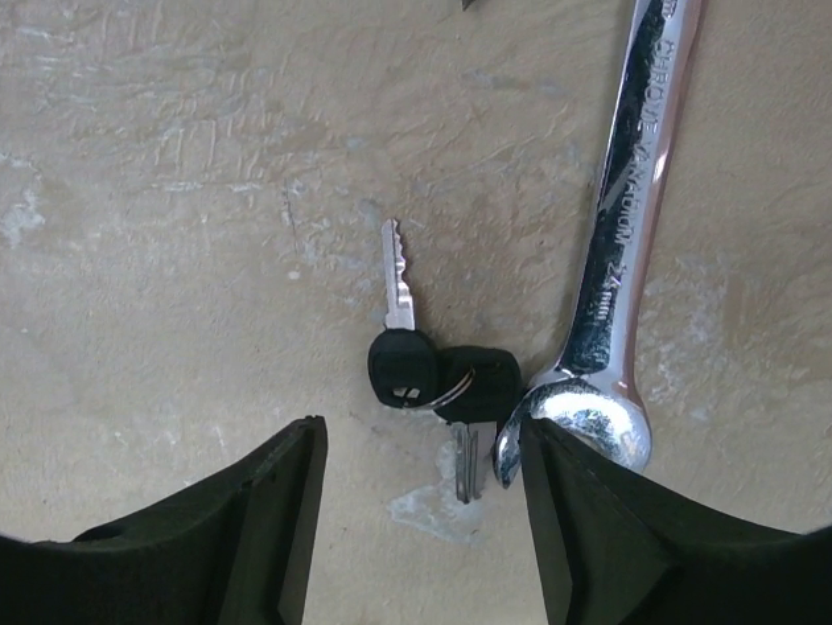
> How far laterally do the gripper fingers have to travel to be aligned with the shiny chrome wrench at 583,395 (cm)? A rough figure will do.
Right 5 centimeters
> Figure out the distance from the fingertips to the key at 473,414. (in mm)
25 millimeters
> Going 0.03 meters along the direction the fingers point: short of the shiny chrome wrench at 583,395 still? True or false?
False
